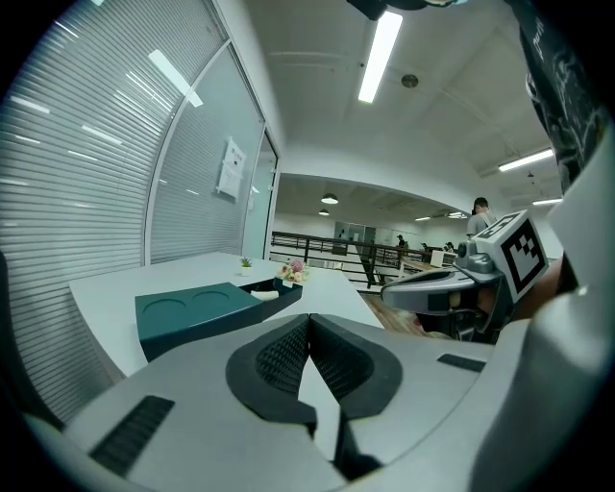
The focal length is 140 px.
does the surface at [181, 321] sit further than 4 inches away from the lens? yes
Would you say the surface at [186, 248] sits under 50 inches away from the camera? yes
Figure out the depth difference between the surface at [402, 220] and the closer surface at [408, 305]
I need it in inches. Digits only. 164.7
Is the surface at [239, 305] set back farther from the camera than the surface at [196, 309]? yes
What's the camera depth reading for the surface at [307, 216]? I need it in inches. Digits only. 171.8
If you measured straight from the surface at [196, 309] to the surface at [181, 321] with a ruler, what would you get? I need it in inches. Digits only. 1.7
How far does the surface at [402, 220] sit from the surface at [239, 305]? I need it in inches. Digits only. 208.6
